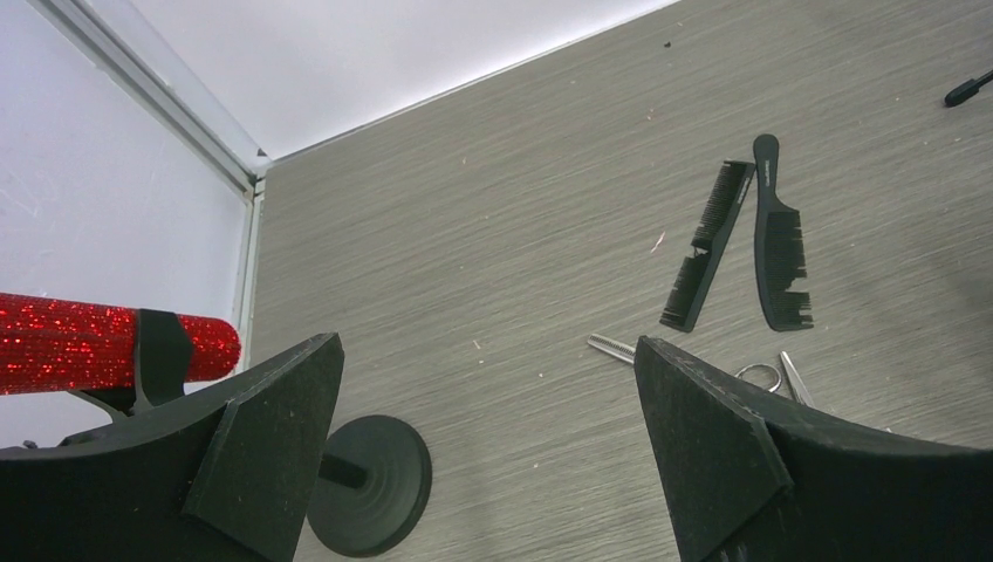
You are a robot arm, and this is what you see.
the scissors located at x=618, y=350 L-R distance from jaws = 10.2 centimetres to the right
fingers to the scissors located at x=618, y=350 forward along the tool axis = 13.8 centimetres
